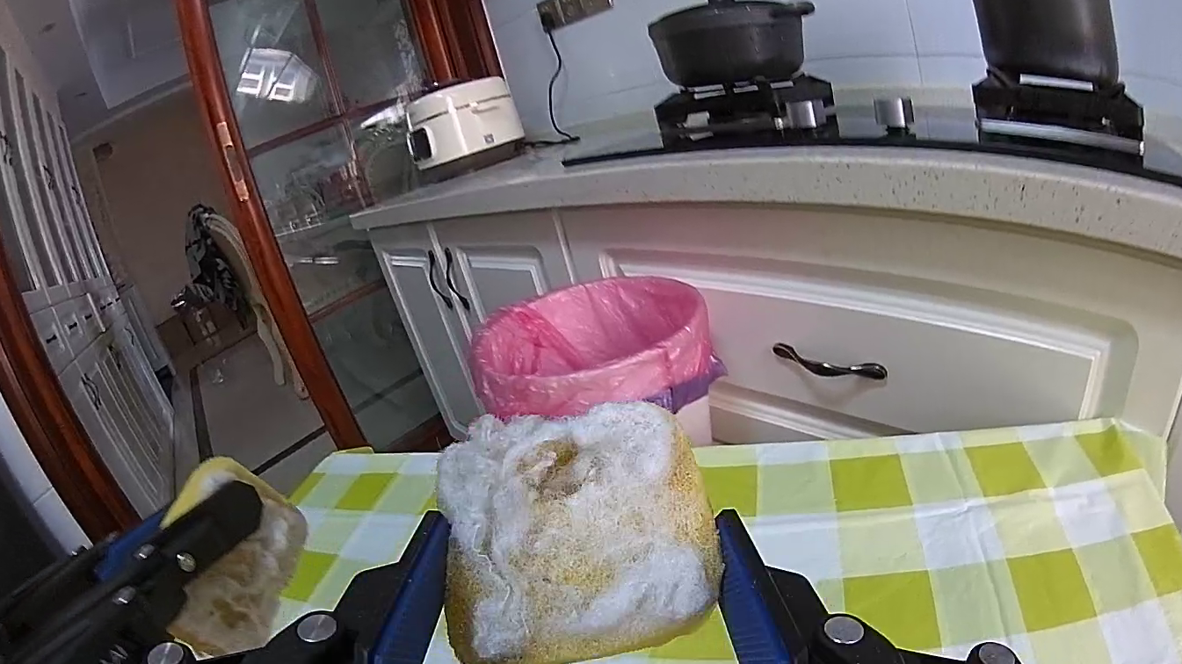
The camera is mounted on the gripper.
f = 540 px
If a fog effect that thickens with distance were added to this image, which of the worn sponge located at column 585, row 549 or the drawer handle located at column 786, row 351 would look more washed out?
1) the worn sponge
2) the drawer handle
2)
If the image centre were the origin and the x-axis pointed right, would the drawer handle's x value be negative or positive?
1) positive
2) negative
1)
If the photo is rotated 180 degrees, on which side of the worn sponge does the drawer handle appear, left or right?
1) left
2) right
1)
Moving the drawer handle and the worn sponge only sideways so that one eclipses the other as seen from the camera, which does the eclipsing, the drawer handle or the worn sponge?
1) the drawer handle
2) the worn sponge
2)
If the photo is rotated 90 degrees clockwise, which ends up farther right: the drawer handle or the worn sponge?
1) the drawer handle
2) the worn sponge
1)
